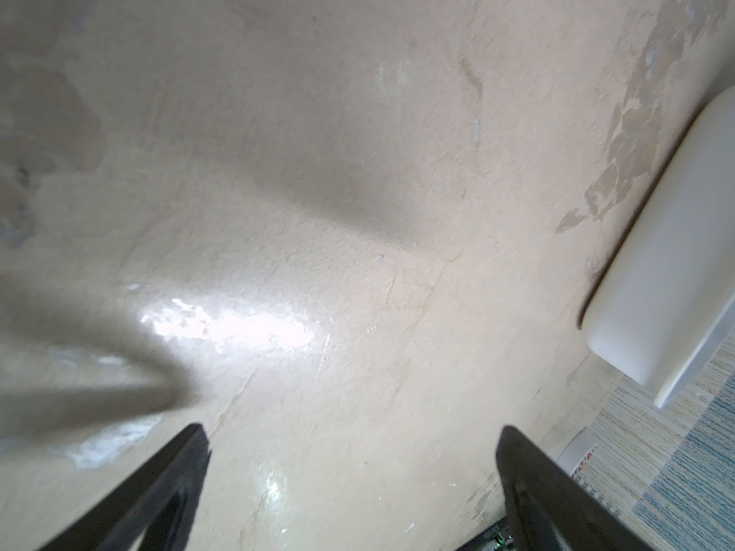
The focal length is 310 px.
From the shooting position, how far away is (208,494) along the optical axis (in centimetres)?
12.3

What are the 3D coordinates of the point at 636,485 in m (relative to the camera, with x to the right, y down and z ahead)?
(0.494, 0.360, 0.599)

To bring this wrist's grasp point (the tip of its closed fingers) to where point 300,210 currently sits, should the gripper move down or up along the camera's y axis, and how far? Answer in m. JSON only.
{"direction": "up", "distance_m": 0.067}

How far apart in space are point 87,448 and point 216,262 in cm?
6.4

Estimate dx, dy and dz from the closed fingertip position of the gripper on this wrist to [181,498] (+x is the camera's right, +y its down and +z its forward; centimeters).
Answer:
(-4.6, 0.8, -1.4)

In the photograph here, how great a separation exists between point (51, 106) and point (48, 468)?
9.1cm

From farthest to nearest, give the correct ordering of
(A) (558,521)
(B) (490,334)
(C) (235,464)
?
(B) (490,334), (C) (235,464), (A) (558,521)

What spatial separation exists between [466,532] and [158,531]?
1.389 ft

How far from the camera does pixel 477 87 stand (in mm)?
115

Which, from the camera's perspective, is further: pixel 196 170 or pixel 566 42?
pixel 566 42

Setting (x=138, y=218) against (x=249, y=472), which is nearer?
(x=138, y=218)

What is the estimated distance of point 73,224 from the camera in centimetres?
6.7

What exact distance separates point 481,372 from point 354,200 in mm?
165

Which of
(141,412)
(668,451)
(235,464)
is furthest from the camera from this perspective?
(668,451)

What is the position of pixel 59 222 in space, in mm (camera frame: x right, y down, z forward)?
(-68, -11, 65)

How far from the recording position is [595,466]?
2.101 feet

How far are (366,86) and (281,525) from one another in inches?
7.52

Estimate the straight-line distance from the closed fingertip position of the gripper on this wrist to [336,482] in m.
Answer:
0.097

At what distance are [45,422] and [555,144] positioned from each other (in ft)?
0.719

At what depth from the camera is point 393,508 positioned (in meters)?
0.231

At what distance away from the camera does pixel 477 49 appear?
0.355ft

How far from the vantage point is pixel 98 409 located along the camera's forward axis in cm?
8.6

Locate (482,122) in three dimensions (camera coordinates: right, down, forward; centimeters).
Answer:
(4.5, -5.7, 12.4)

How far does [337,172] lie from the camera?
9.7cm

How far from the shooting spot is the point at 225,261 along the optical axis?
0.089m

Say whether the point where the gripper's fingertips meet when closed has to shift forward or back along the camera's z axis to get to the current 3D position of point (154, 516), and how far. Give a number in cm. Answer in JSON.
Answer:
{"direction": "back", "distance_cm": 2.6}
